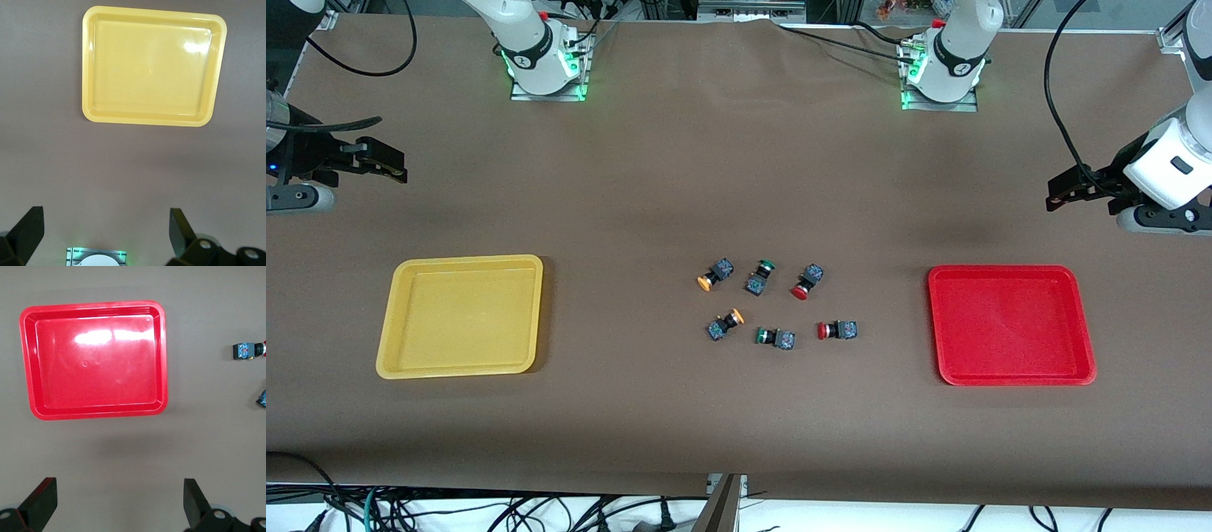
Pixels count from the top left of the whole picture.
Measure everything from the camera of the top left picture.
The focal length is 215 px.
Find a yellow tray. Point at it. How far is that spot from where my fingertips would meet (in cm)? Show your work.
Where the fingertips would meet: at (108, 211), depth ~ 16.4 cm
Yellow tray: at (154, 66), depth ~ 53.8 cm
Forward = object depth - fingertip depth = 53.8 - 16.4 = 37.4 cm
Right of the fingertips ~ 9.0 cm
Down from the fingertips ~ -23.0 cm
Straight-line distance = sqrt(forward**2 + right**2 + down**2) = sqrt(37.4**2 + 9.0**2 + (-23.0)**2) = 44.8 cm
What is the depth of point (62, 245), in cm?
68.9
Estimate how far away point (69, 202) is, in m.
0.643
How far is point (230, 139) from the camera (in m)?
0.601
